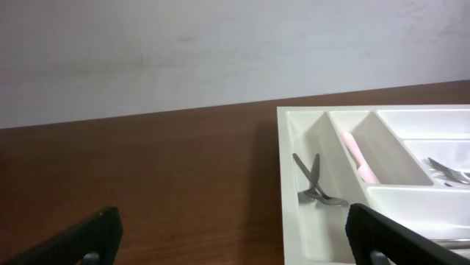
The gap from the gripper tips to the utensil near [451, 173] is around 0.400m.
